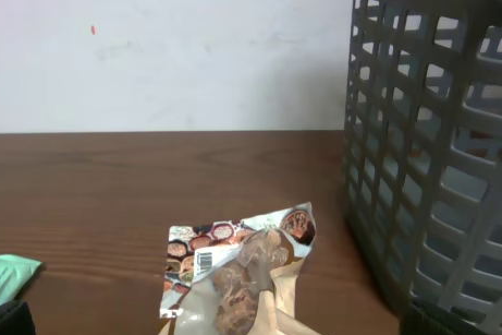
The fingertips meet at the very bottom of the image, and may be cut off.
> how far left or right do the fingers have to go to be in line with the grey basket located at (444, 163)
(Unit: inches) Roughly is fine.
Right 5 inches.
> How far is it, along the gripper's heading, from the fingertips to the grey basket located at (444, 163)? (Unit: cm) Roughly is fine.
11 centimetres.
